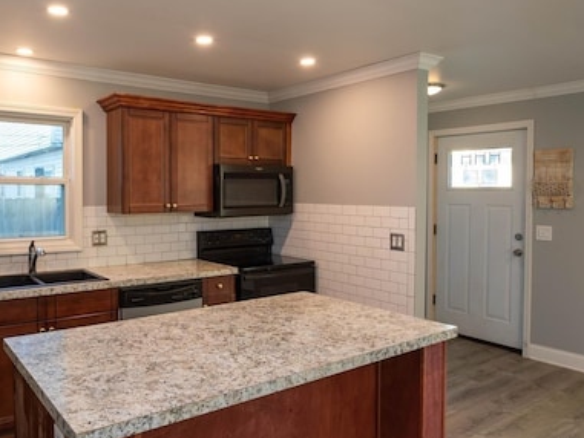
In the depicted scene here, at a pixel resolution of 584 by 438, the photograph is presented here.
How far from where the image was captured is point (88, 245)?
12.0 feet

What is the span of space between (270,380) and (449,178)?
4296 mm

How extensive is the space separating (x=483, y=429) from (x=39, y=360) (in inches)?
109

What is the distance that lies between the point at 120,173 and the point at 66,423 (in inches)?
105

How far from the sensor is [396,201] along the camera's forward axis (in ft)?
12.0

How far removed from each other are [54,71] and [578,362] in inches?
186

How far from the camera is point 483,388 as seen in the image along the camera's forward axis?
401 cm

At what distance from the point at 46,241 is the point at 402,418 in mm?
2628

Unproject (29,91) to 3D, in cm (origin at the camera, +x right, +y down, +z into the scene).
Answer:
(-183, -89, 334)

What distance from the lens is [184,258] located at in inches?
165

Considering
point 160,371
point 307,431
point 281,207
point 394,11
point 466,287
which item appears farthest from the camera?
point 466,287

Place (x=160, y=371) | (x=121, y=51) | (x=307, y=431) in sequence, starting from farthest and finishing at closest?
(x=121, y=51) → (x=307, y=431) → (x=160, y=371)

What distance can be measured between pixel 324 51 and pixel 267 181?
1291mm

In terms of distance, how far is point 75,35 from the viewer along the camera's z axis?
2.84 metres

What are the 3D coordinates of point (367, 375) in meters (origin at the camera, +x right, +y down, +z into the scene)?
(0.30, 0.66, 2.18)

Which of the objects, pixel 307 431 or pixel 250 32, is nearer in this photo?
pixel 307 431

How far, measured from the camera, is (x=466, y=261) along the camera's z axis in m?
5.26

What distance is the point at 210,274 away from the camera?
3.61 meters

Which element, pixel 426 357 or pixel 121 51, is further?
pixel 121 51

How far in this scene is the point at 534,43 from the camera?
3296mm

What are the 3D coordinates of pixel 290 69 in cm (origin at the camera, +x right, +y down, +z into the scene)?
(-2, -111, 379)

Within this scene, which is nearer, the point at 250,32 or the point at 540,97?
the point at 250,32

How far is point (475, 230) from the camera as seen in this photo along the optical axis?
517 cm
